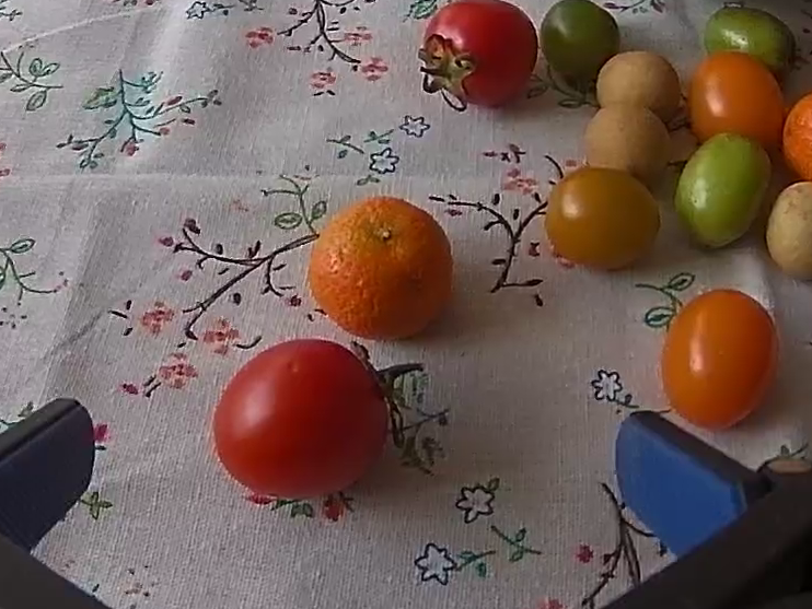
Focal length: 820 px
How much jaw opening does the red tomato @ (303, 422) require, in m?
Maybe 0.039 metres.
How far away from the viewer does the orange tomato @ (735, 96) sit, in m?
Looks like 0.229 metres.
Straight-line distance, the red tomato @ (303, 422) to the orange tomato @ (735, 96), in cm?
Roughly 16.3 centimetres in a straight line.
